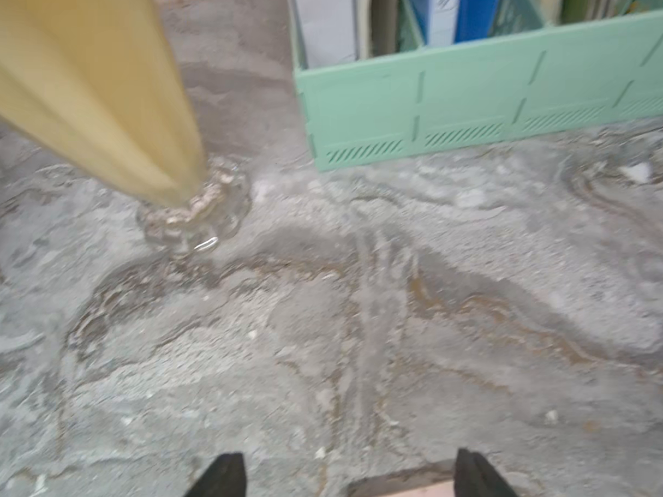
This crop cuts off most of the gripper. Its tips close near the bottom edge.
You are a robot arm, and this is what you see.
Distance of the marble located at (554, 302) from the gripper fingertips? Report lengths in centimetres. Leave out the unit.
Answer: 21.8
